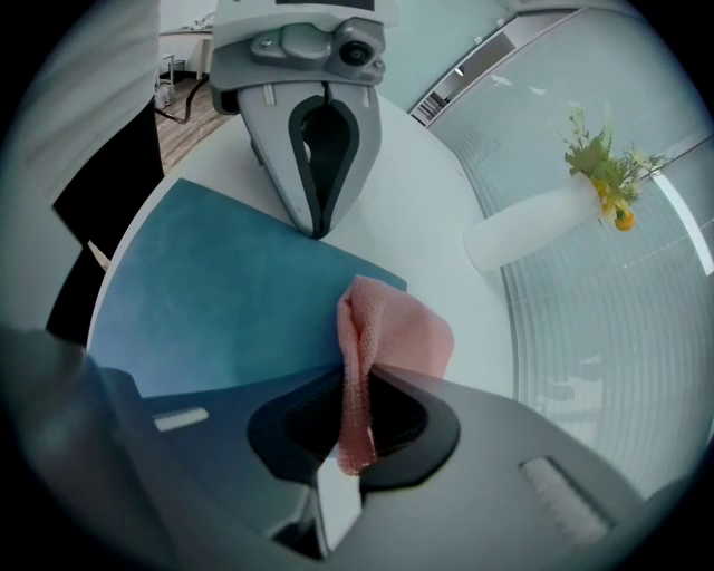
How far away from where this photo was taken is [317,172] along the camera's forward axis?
11.8cm

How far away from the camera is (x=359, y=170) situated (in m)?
0.11

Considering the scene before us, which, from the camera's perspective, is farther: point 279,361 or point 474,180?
point 474,180

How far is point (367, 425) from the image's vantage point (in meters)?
0.09

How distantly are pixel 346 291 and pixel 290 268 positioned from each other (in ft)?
0.14

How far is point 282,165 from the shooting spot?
0.09 m

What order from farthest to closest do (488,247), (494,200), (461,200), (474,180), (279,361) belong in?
(474,180), (494,200), (461,200), (488,247), (279,361)

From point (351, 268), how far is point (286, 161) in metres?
0.09

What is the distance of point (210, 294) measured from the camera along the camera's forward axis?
80 millimetres

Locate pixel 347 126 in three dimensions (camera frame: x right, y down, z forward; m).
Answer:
(-0.007, -0.104, 0.090)

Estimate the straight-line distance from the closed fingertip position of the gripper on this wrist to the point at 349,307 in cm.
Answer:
3.5

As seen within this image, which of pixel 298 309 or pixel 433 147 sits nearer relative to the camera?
pixel 298 309

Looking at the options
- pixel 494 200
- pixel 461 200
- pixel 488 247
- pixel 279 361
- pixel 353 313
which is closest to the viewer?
pixel 279 361

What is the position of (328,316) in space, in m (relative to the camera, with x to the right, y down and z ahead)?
(-0.020, 0.025, 0.114)

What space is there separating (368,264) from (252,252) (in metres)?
0.09

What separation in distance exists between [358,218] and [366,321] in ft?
0.36

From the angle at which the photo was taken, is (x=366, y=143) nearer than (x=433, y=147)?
Yes

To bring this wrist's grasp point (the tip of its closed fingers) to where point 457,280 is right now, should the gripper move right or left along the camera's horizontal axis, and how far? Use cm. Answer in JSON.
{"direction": "right", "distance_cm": 15.9}

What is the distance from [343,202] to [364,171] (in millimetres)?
28

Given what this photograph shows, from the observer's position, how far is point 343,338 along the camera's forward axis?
4.19 inches

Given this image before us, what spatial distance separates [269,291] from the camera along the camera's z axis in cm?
9.9

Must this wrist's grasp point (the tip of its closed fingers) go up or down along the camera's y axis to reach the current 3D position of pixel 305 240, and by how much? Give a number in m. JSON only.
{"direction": "up", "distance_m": 0.083}

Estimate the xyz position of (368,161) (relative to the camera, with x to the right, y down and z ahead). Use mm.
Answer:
(8, -87, 108)

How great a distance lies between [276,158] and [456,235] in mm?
306

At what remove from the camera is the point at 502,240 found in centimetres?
23.5

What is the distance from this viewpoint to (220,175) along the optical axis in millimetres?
108

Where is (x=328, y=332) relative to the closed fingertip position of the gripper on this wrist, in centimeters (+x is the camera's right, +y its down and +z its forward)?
(-1.2, -1.7, 0.3)
